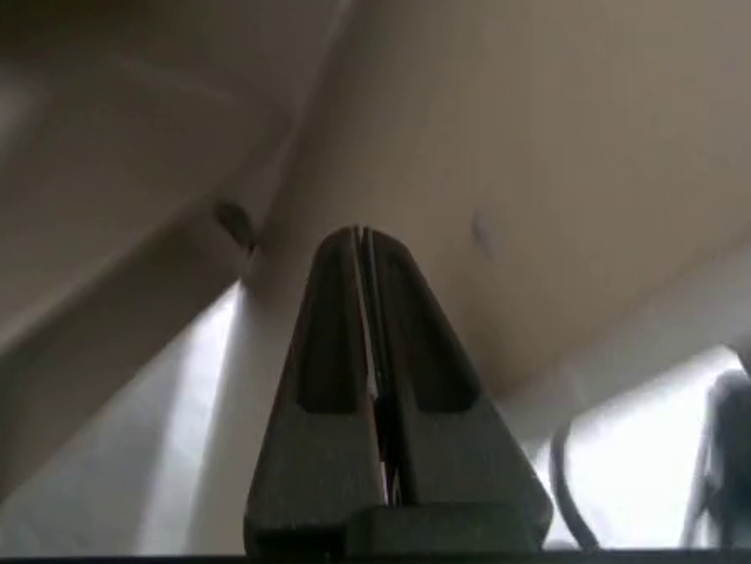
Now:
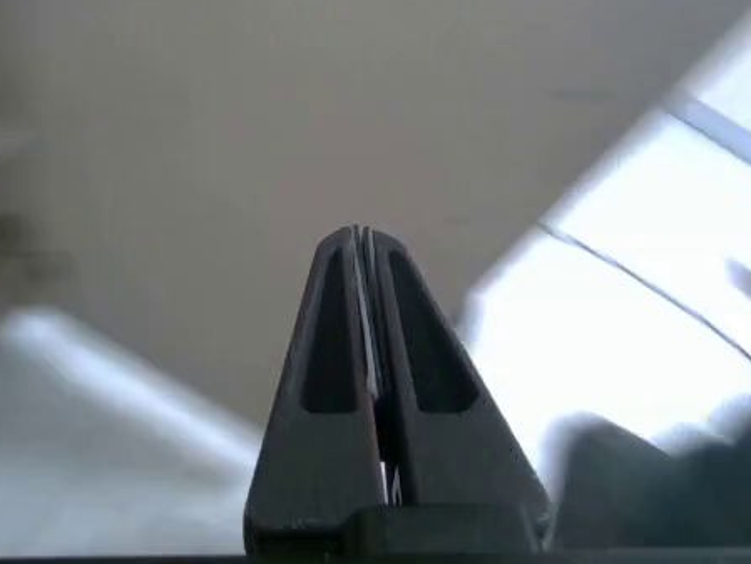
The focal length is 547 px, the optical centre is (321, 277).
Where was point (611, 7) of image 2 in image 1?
out of view
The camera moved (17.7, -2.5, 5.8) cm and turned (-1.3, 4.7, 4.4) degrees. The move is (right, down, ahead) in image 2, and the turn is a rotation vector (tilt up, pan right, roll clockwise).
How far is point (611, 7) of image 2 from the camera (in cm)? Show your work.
In image 1: out of view, so can't triangulate
Depth by eye ≈ 23.7 cm
